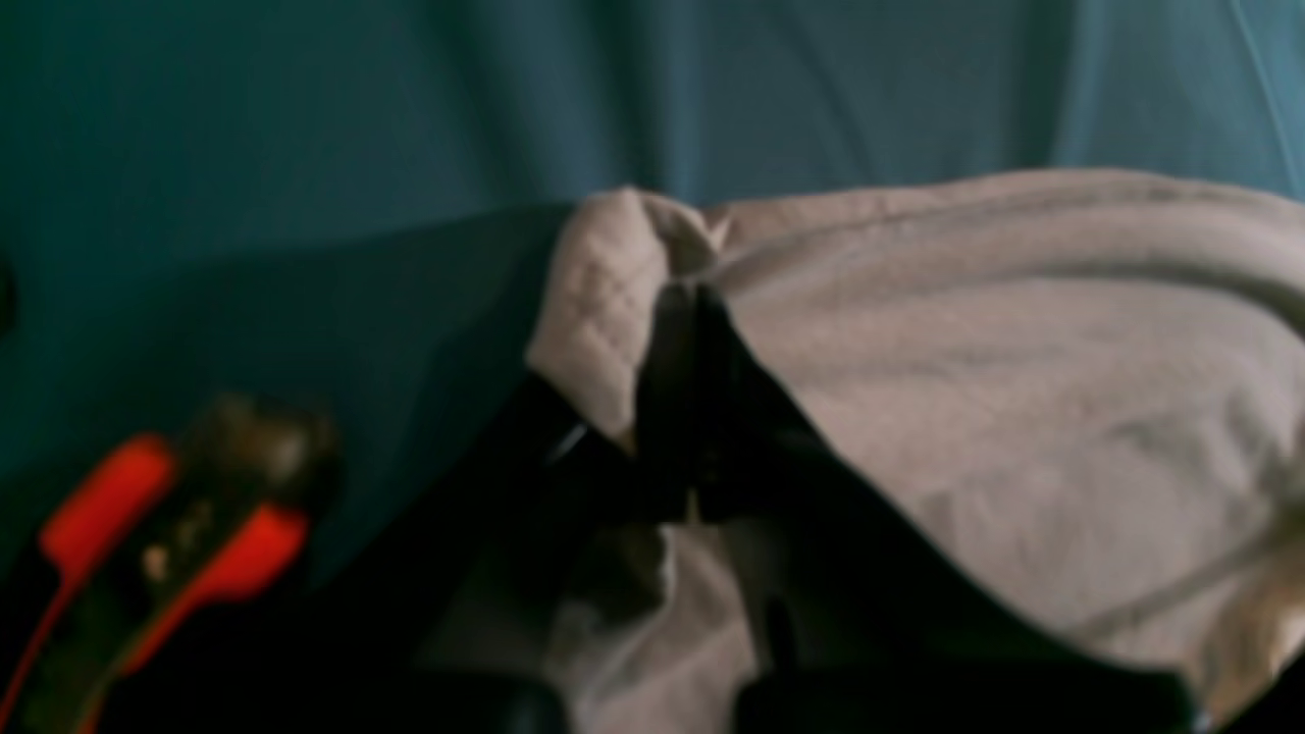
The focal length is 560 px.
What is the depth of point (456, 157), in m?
0.10
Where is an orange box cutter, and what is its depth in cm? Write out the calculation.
Location: (174, 536)
Edge pixels: (85, 481), (193, 614)
Apparent size = sqrt((193 - 85)^2 + (614 - 481)^2) = 171 px
Actual size ≈ 2.4 cm
Distance from the camera = focal length * actual size / apparent size = 560 * 2.4 / 171 = 7.9 cm
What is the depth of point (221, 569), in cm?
8.2
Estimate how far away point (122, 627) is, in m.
0.08
